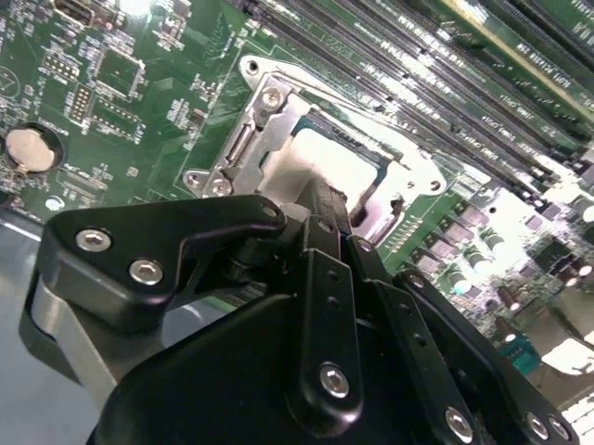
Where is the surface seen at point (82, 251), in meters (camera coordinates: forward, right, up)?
(0.069, -0.040, -0.006)

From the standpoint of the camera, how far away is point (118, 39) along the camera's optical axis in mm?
142

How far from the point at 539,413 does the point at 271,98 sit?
0.130 meters

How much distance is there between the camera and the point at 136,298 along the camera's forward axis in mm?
67

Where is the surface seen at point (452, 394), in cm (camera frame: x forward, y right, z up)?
(7.4, 3.2, -3.6)

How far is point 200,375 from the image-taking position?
62 millimetres

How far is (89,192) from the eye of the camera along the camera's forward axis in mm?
174

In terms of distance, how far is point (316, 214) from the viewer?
131mm

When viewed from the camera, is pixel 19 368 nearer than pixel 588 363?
No

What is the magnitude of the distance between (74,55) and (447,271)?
197 millimetres

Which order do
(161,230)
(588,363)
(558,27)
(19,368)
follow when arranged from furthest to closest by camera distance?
(19,368)
(588,363)
(558,27)
(161,230)

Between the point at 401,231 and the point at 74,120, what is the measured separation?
0.514ft

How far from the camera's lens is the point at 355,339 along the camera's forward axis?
0.254 feet

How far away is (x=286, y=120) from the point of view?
148mm

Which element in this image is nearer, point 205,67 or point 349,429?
point 349,429

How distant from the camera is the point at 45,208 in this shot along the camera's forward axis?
0.584 feet

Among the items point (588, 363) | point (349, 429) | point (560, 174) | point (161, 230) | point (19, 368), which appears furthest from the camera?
point (19, 368)

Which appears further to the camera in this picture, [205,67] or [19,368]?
[19,368]

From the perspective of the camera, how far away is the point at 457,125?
154 millimetres

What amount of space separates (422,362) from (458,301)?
0.447 ft

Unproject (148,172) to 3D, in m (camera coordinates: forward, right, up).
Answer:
(0.168, -0.067, 0.022)

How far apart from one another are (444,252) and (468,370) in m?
0.085

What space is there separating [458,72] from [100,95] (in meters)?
0.146
